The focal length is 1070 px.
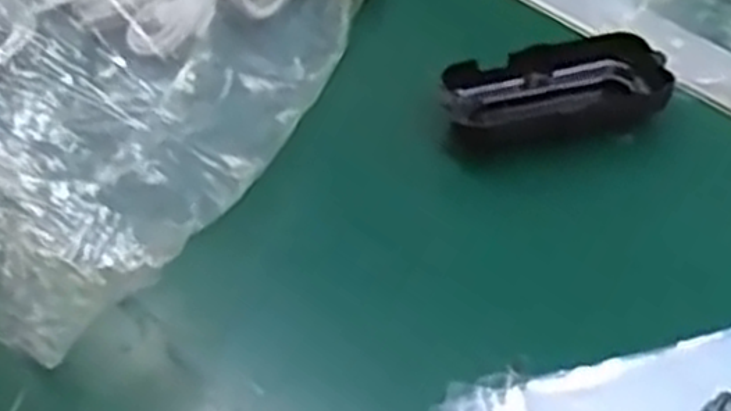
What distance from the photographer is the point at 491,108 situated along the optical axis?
540mm

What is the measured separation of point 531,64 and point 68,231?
0.828ft

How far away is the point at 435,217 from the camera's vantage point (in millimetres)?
550

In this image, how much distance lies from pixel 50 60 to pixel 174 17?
14.2 cm

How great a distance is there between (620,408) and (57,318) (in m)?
0.228

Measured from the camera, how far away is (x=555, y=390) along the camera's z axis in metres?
0.427

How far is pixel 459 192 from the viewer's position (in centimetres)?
54.6

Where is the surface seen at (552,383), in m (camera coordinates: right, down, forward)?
(0.075, 0.071, 0.428)

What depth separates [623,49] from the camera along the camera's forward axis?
0.548 m

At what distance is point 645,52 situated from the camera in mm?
540

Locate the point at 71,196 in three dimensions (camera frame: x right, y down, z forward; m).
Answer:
(-0.111, -0.003, 0.409)

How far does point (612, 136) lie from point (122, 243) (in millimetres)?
248

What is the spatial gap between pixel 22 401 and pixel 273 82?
214 mm

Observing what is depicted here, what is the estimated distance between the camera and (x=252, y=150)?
0.515 metres

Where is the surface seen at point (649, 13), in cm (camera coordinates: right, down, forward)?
(14.7, -10.0, 55.2)

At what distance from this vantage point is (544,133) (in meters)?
0.529

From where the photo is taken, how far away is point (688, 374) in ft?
1.399
